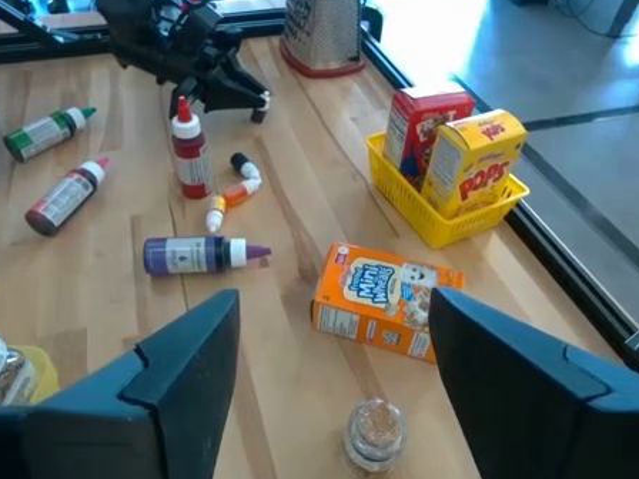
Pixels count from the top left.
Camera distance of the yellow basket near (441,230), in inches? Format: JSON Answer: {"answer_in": 18}
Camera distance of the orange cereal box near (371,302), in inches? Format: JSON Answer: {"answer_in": 15}
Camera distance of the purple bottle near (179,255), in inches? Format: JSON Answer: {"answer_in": 17}
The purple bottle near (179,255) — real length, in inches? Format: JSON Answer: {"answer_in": 5}
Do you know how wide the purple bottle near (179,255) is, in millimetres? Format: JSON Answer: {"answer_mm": 32}
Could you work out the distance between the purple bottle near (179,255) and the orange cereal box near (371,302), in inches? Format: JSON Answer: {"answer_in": 7}
